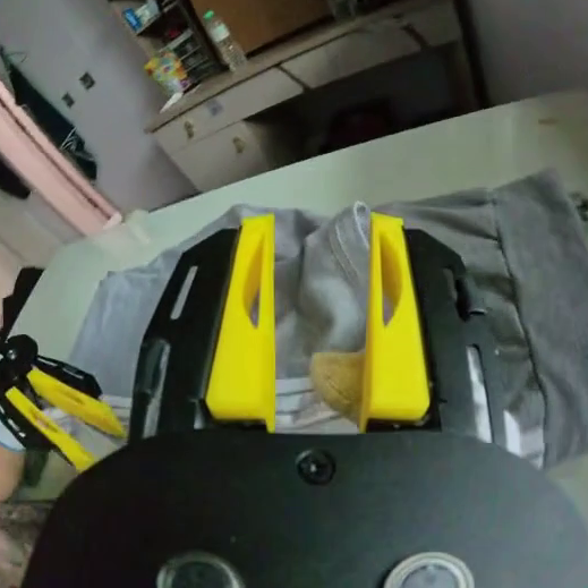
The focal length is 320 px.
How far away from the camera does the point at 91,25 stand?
48.80 inches

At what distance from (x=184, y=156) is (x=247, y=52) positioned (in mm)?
569

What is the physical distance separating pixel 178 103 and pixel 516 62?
4.278 feet

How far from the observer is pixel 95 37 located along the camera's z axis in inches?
51.64

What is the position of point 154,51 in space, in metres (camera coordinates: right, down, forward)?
(-0.764, -1.187, 1.236)

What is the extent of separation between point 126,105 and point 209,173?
39.52 inches

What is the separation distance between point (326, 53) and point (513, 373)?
1086 mm

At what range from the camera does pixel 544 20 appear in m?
0.29

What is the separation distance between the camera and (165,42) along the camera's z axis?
4.053ft

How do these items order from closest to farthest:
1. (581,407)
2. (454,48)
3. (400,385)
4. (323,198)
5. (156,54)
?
(400,385) < (581,407) < (323,198) < (454,48) < (156,54)

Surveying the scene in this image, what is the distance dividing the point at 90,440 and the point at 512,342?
42.7cm

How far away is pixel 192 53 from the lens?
1235 mm

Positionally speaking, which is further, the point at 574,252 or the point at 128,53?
the point at 128,53

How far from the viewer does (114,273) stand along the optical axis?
0.46 meters

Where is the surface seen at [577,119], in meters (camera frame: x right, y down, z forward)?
(0.296, -0.164, 0.211)

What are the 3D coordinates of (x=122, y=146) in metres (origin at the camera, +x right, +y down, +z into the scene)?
(-1.308, -1.019, 2.017)

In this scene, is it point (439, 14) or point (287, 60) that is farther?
point (287, 60)

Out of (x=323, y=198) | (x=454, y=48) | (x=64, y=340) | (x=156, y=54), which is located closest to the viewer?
(x=323, y=198)

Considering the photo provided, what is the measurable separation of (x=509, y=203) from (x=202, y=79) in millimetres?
1538

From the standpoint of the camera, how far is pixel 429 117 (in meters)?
1.45

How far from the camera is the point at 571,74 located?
0.969 ft

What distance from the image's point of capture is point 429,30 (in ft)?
2.30

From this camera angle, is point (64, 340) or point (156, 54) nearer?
point (64, 340)
